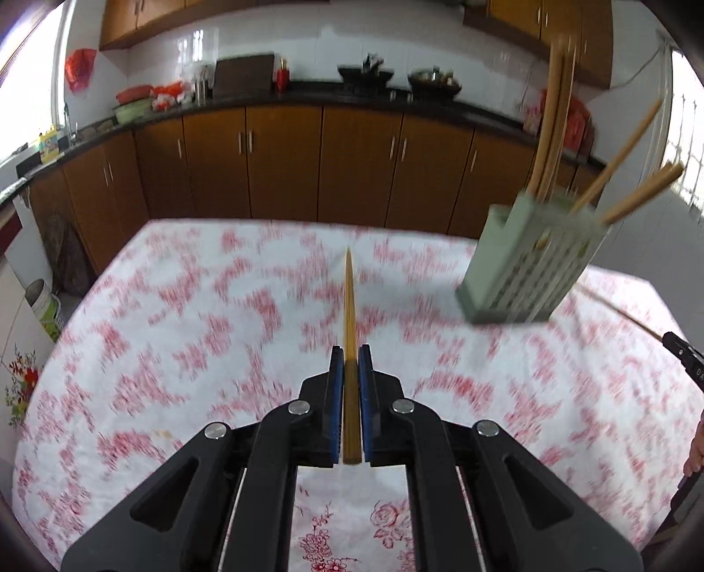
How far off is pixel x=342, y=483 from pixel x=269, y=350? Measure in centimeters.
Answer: Around 12 centimeters, point to point.
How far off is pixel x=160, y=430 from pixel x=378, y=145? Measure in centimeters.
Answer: Around 132 centimeters, point to point.
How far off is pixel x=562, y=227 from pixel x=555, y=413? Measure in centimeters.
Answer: Around 17 centimeters, point to point.
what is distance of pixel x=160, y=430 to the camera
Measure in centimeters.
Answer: Roughly 14 centimeters.
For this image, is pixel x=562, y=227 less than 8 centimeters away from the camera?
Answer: no
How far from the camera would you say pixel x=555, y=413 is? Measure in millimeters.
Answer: 176 millimeters from the camera.
